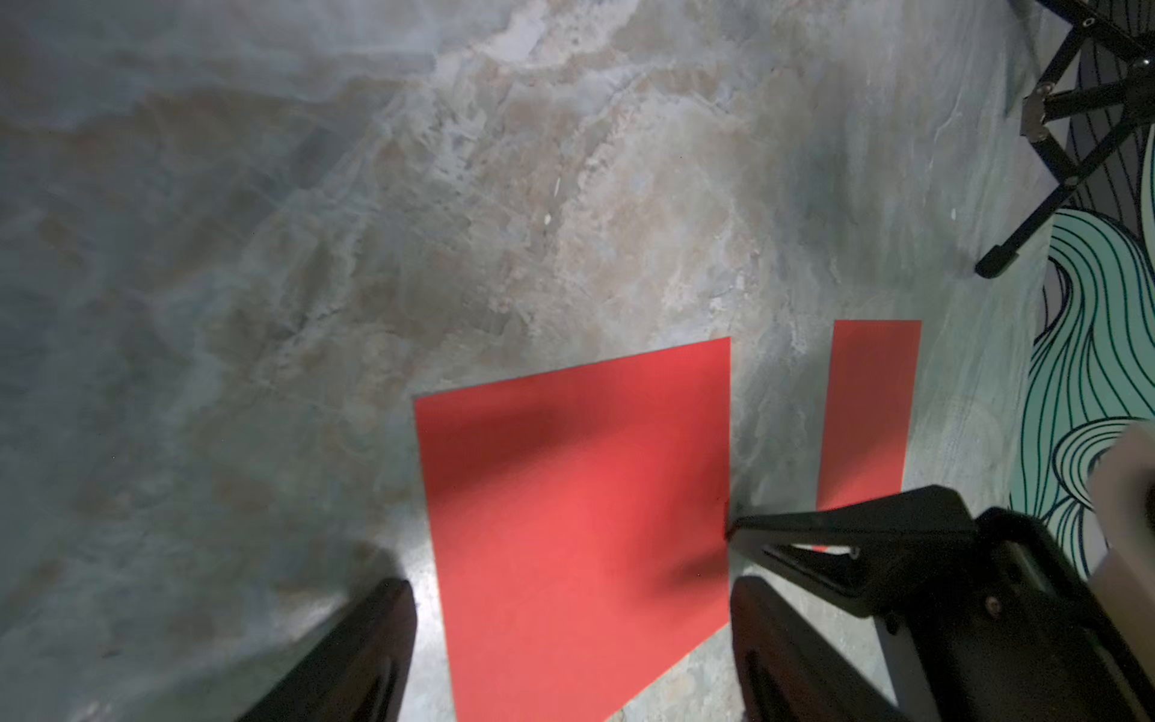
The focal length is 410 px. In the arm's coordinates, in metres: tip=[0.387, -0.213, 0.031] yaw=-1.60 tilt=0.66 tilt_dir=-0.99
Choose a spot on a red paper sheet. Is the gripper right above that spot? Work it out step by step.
Red paper sheet: at (575, 464)
Going straight down, the gripper lands at: (520, 543)
Gap right in the picture ≈ 0.018 m
Gap up in the picture ≈ 0.020 m
Picture right, in the arm's axes = (cos(yaw), sin(yaw)) = (cos(-1.60), sin(-1.60)) = (-0.029, -1.000)
Picture up, in the arm's axes = (-sin(yaw), cos(yaw)) = (1.000, -0.029)
Move = gap right × picture right + gap up × picture up = 0.018 × (-0.029, -1.000) + 0.020 × (1.000, -0.029) = (0.019, -0.019) m
New position = tip + move = (0.387, -0.213) + (0.019, -0.019) = (0.406, -0.232) m
Length of the move = √(0.019² + (-0.019)²) = 0.027 m
Lined up (within 0.02 m)? 0.027 ≥ 0.02, so no
